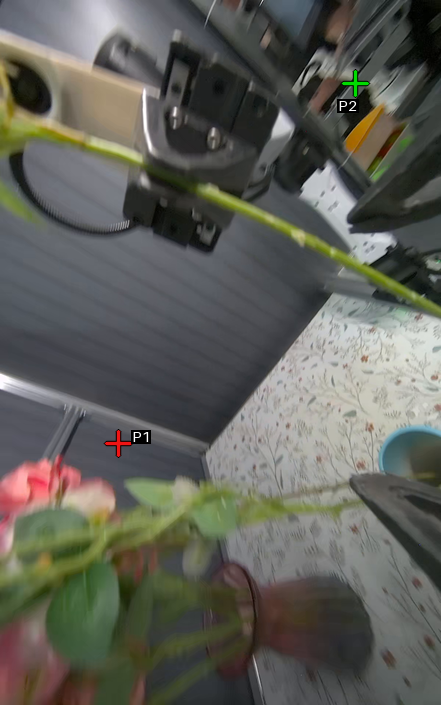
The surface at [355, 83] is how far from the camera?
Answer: 59.5 centimetres
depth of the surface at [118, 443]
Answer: 78.6 centimetres
